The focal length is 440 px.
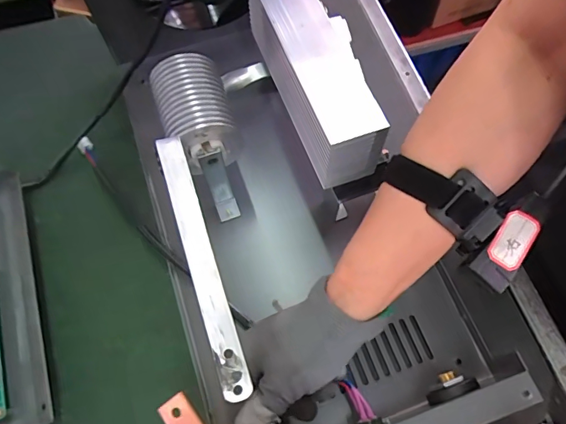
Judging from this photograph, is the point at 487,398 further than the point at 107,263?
No

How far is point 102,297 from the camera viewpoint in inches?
16.33

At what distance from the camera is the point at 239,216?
43.7 cm

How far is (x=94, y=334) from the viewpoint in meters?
0.40

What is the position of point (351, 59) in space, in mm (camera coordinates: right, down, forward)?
(57, -127, 371)

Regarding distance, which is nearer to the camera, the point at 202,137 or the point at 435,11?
the point at 202,137

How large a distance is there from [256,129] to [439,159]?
0.793 ft

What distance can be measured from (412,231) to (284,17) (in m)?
0.20

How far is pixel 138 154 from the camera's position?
0.48 meters

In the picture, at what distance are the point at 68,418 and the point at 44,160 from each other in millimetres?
288

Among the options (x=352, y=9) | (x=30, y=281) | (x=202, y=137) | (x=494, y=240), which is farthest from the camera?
(x=352, y=9)

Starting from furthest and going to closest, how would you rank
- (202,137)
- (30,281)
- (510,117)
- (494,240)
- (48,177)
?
(48,177) > (30,281) > (202,137) > (494,240) > (510,117)

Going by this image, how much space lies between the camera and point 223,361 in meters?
0.28

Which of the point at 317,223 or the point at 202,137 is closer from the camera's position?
the point at 202,137

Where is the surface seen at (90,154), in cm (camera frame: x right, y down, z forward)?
(-20.5, -6.1, 47.1)

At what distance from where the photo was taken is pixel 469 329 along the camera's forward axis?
385 millimetres

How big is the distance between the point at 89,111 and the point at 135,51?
0.10 m

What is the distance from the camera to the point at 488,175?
0.28 meters

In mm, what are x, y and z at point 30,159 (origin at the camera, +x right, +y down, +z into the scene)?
(-290, -60, 509)

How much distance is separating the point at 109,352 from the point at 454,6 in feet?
4.20

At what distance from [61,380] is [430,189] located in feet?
1.12

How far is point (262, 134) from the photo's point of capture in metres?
0.47

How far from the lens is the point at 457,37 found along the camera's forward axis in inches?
52.17
